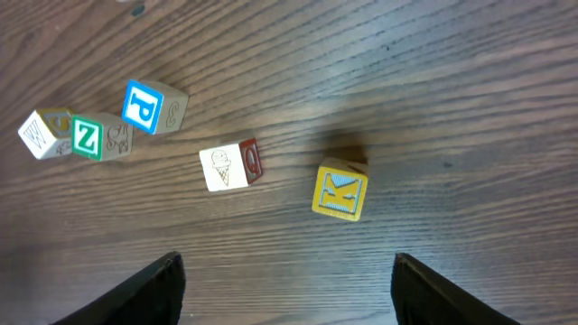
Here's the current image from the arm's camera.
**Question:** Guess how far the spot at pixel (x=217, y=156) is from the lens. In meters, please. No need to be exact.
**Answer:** 0.19 metres

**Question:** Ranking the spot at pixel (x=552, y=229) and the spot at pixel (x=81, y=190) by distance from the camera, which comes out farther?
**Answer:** The spot at pixel (x=81, y=190)

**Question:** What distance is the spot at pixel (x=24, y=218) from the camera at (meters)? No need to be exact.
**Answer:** 0.31 metres

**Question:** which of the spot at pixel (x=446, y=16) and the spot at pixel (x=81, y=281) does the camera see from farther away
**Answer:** The spot at pixel (x=81, y=281)

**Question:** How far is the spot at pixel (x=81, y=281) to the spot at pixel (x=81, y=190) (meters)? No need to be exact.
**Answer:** 0.10 metres

